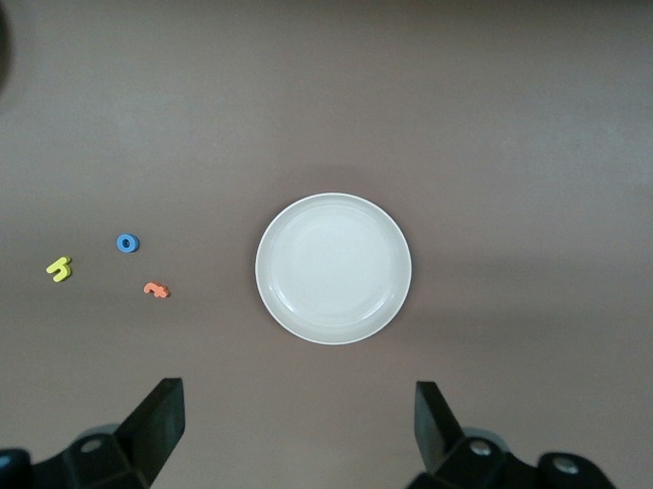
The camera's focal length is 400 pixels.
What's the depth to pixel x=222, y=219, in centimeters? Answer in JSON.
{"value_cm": 52.0}
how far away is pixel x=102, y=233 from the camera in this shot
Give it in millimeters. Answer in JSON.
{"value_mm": 527}
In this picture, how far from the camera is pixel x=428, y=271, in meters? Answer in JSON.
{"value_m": 0.524}
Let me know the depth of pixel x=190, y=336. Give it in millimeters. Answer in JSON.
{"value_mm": 549}
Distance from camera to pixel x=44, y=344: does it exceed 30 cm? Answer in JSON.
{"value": true}
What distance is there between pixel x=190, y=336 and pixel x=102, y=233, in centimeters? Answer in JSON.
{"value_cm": 18.2}
